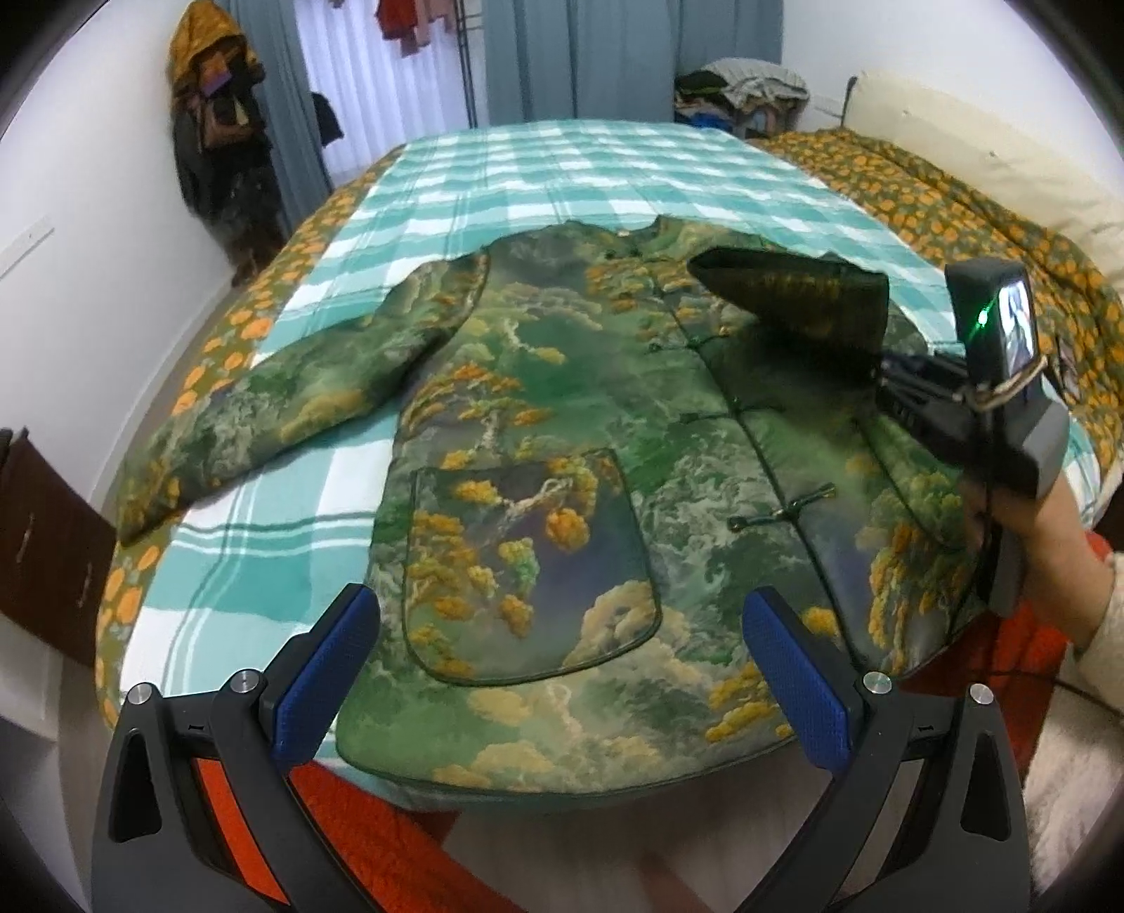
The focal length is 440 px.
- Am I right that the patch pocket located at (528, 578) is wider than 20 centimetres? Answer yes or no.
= No
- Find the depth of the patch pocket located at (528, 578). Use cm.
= 22
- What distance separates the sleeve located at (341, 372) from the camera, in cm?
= 35
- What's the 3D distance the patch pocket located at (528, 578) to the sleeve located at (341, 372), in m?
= 0.26
